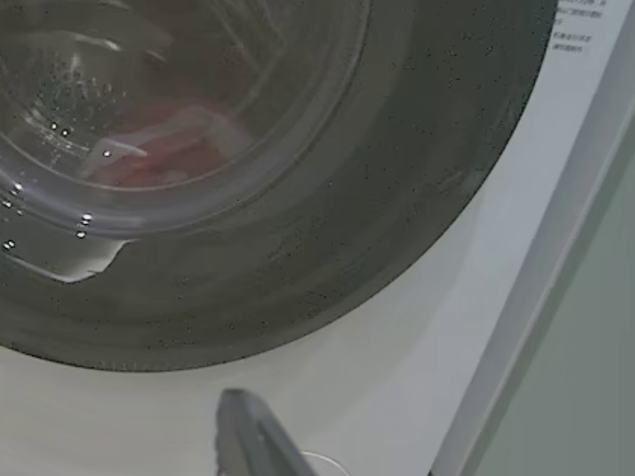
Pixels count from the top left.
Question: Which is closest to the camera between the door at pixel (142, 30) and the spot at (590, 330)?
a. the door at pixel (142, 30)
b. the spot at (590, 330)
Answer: a. the door at pixel (142, 30)

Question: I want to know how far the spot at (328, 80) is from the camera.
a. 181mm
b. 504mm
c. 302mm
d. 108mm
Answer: b. 504mm

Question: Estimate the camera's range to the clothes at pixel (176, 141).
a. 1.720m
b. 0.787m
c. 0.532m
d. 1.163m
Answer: c. 0.532m

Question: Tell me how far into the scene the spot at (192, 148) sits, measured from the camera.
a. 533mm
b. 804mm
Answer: a. 533mm

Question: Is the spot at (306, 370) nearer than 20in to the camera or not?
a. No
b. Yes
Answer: a. No

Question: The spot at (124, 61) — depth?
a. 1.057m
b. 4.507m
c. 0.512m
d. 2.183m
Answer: c. 0.512m

